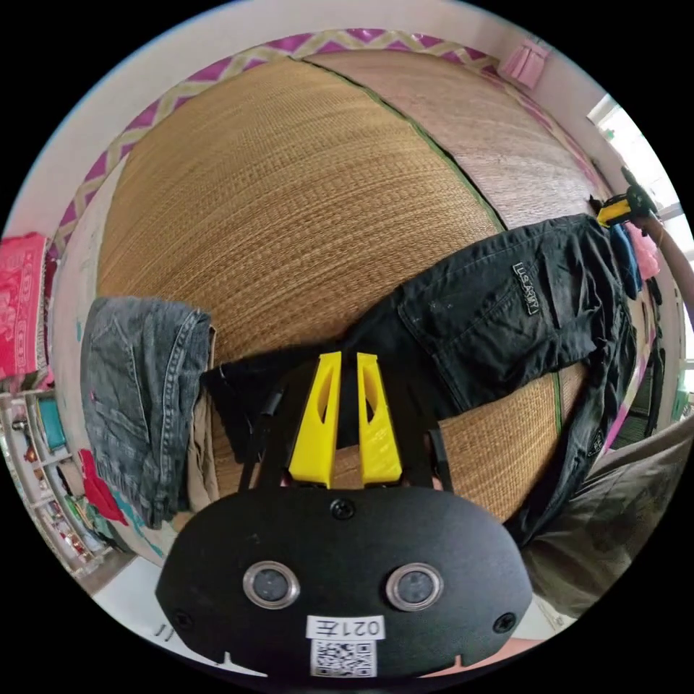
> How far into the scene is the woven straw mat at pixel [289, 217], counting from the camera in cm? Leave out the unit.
25.3
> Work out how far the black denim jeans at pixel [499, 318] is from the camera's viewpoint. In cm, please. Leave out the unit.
23.2
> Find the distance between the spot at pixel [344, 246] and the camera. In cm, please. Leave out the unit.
25.1
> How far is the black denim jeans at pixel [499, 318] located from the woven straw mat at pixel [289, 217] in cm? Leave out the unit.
33.1
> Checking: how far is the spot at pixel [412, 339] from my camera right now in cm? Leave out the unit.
24.0
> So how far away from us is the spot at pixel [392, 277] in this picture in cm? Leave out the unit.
24.8
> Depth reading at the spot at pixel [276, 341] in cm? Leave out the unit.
25.6
